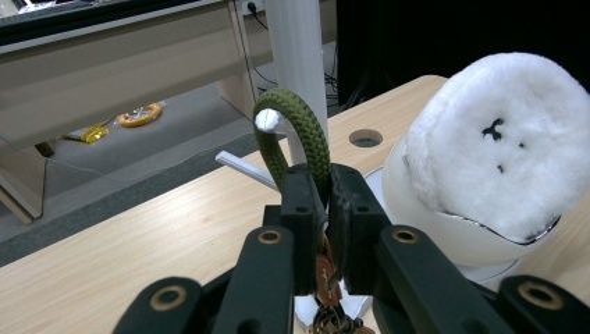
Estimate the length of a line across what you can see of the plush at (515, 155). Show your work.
True size ~ 12.9 cm
Endpoints: (441, 89), (572, 206)
Size in pixels = sqrt((572 - 441)**2 + (206 - 89)**2) = 176 px
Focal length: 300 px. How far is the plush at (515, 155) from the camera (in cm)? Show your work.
Depth = focal length * true size / size in pixels = 300 * 12.9 / 176 = 22.0 cm
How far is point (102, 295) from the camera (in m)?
0.292
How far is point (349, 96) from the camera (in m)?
1.524
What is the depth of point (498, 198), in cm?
21.5
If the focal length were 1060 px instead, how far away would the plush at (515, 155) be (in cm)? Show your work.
Depth = focal length * true size / size in pixels = 1060 * 12.9 / 176 = 77.7 cm
